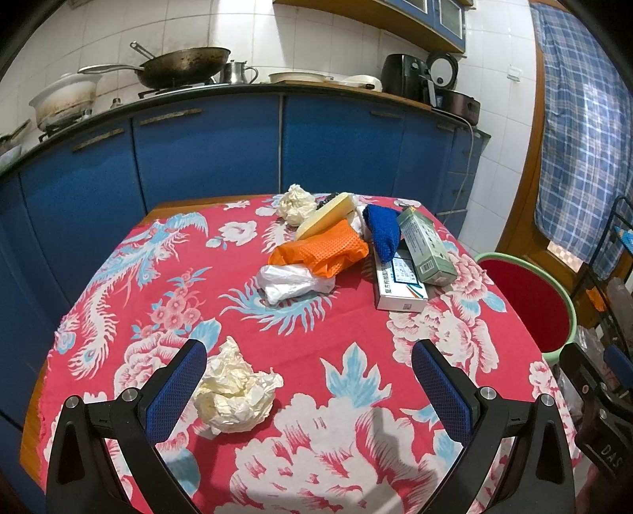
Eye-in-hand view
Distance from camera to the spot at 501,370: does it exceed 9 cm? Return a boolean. true
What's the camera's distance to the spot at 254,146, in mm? ~567 mm
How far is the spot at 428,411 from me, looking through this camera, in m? ~0.147 m
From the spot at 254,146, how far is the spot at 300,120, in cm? ~14.9 cm
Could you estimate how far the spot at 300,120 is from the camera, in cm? ~57.8 cm
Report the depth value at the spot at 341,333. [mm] ~210 mm
